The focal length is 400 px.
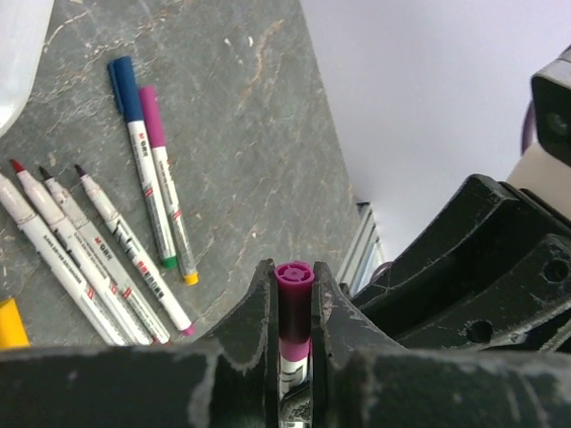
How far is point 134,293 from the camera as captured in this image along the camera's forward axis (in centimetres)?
24.0

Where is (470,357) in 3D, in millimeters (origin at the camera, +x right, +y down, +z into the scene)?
(16, 12, 33)

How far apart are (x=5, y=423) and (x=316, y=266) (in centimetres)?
10.6

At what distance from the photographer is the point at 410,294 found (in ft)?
0.532

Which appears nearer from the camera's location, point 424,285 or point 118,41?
point 424,285

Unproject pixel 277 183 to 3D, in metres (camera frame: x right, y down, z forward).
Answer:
(-0.008, -0.033, 0.436)

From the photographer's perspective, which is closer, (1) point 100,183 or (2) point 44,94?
(2) point 44,94

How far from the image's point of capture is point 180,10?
0.322 m

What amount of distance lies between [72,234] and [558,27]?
0.592 m

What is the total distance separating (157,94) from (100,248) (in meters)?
0.125

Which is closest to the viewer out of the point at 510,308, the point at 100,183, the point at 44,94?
the point at 510,308

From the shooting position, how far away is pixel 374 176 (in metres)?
0.684

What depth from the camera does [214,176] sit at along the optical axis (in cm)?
33.7

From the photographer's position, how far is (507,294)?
13.5cm

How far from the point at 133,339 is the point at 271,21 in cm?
38.5

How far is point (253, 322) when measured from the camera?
0.287 feet

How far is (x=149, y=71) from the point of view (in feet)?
0.935

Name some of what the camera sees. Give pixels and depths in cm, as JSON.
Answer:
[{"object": "purple cap", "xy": [294, 277], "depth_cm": 12.4}]
